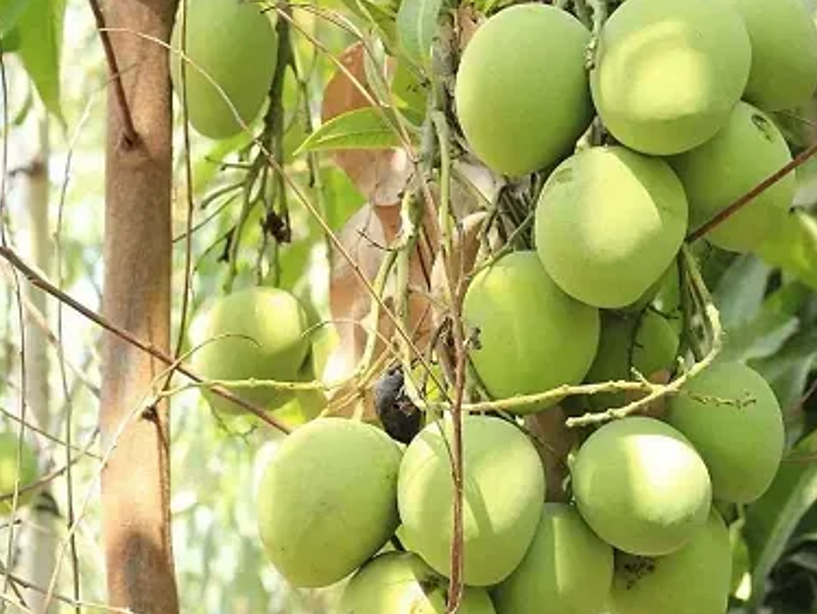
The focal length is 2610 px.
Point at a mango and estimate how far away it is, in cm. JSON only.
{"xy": [525, 88], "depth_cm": 123.1}
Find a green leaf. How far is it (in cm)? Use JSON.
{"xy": [796, 490], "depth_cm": 179.1}
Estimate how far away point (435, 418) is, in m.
1.221
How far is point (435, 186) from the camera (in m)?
1.291
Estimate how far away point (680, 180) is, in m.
1.261
